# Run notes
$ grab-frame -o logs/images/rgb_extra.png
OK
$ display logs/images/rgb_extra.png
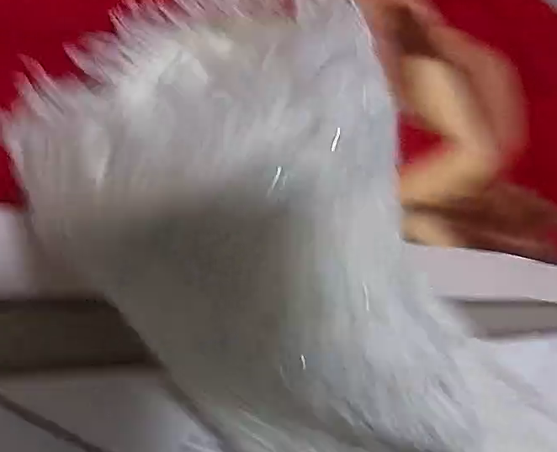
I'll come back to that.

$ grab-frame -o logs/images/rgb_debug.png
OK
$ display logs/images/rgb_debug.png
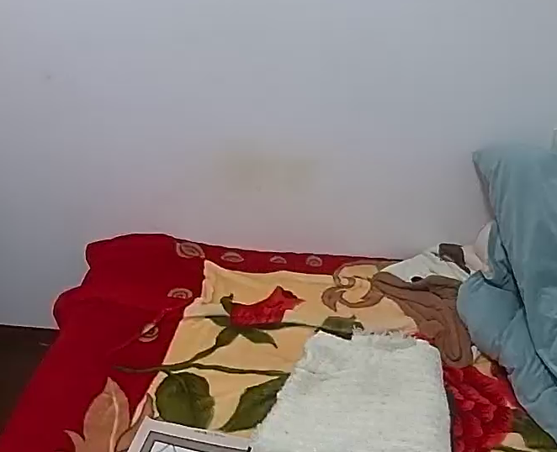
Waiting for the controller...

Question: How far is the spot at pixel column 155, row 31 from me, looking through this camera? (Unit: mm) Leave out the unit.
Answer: 1200

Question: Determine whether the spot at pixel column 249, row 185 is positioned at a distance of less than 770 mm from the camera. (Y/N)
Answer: N.

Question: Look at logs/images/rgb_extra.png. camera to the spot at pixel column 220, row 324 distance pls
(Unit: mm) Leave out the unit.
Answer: 116

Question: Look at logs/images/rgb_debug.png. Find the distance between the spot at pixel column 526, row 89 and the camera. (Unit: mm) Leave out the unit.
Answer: 1132

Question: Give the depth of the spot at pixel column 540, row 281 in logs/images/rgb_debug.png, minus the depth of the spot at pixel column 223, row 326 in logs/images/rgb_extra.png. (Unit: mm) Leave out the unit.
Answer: 850

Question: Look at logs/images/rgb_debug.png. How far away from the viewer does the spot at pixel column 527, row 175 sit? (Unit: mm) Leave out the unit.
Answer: 1053

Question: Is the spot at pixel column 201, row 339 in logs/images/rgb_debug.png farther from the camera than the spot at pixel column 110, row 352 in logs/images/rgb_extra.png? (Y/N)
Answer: Y.

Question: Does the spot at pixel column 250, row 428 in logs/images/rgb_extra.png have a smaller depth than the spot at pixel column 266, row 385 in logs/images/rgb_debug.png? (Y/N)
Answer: Y.

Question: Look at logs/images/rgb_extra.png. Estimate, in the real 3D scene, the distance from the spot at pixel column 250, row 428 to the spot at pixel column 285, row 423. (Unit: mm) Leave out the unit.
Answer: 10

